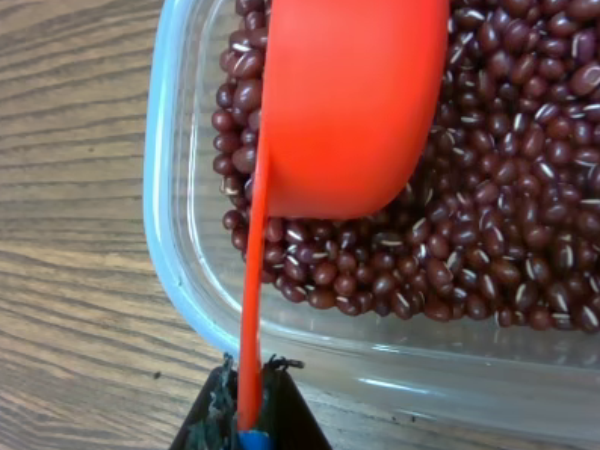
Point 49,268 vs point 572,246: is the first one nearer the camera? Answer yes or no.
No
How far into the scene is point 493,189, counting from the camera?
From the lens, point 493,189 is about 5.3 inches away.
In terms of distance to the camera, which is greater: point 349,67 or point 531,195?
Comparing how far point 349,67 and point 531,195 are from the camera, the farther is point 531,195.
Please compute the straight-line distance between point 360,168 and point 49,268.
The 3D distance between point 360,168 and point 49,268 comes to 6.8 inches.
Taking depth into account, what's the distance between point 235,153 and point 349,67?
The distance from point 235,153 to point 349,67 is 1.9 inches.
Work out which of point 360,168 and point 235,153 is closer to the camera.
Looking at point 360,168 and point 235,153, what sits nearer the lens is point 360,168.
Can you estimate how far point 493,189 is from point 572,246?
The Euclidean distance from point 572,246 to point 493,189 measures 0.9 inches.
